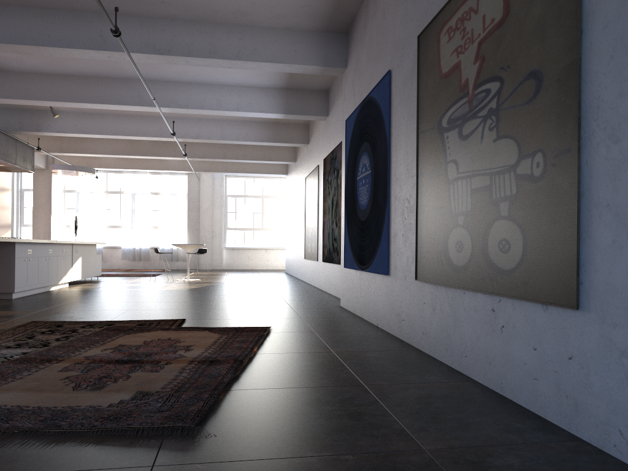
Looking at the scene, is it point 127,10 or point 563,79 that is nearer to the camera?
point 563,79

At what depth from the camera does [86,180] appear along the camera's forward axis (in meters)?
20.6

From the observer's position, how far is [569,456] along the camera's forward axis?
2239 mm

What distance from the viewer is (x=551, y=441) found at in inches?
95.0

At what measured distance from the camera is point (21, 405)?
9.10 feet

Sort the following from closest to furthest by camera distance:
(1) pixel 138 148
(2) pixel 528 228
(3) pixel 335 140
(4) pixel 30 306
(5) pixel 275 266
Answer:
(2) pixel 528 228, (4) pixel 30 306, (3) pixel 335 140, (1) pixel 138 148, (5) pixel 275 266

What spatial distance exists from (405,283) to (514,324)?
6.64 feet

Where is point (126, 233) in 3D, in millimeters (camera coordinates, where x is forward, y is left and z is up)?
(20769, 8050, 536)

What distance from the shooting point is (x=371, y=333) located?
545cm

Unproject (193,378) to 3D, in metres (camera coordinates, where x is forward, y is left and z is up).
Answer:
(3.41, 0.90, -0.83)

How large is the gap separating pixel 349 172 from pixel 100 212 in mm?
16014

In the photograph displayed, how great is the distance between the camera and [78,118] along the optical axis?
12.6 m

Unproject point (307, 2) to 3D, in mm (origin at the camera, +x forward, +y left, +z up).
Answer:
(6884, 378, 3101)

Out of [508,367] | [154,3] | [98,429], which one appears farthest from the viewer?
[154,3]

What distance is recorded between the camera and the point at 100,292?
394 inches

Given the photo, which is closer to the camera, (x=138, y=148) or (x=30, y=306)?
(x=30, y=306)

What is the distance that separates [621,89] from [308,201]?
11.5 metres

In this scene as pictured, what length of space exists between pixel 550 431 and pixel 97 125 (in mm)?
12670

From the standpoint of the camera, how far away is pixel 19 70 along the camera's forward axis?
9638 mm

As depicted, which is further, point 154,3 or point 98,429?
point 154,3

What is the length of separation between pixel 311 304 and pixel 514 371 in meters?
5.41

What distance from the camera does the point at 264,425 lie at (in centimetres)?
260

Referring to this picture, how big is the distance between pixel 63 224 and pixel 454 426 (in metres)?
21.1
